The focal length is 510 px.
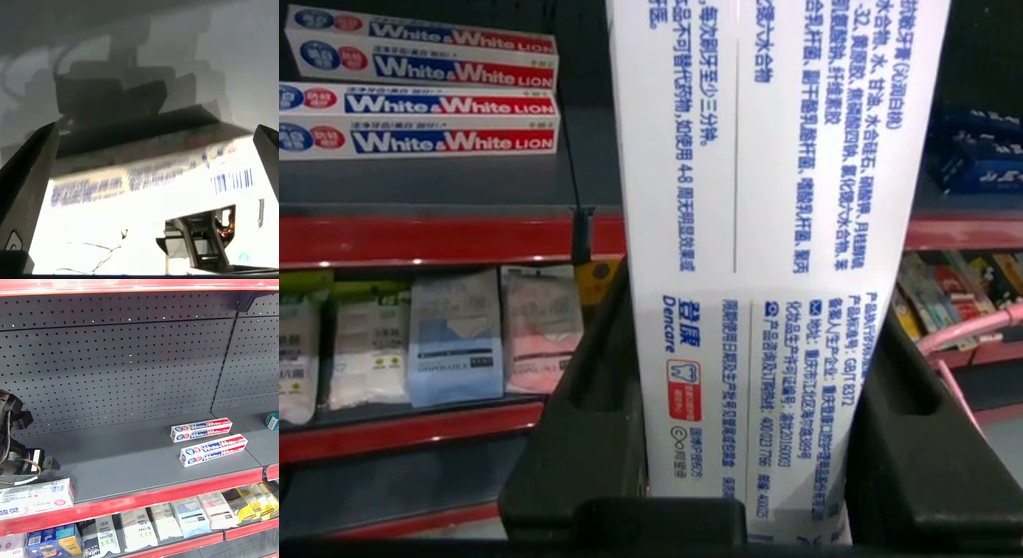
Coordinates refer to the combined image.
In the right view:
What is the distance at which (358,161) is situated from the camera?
1.355 ft

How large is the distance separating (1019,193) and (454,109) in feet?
2.232

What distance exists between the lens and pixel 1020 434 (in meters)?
1.470

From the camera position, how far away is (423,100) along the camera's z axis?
0.410 metres

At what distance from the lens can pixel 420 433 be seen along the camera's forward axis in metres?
0.736

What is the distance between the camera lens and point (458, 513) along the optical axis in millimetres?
1044

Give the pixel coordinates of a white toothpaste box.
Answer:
[780,186]

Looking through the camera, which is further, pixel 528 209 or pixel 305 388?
pixel 305 388

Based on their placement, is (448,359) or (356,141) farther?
(448,359)

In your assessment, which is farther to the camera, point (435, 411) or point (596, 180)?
point (435, 411)

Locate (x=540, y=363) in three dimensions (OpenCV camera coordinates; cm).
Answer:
(-16.2, 12.6, 76.1)

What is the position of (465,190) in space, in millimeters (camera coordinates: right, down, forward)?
(-147, -71, 417)

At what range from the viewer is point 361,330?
752 mm

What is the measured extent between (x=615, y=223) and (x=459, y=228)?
122 mm

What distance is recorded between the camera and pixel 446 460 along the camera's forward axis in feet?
3.527

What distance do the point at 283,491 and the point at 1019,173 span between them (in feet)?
4.365

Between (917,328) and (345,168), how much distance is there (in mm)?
985

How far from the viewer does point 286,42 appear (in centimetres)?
48.3
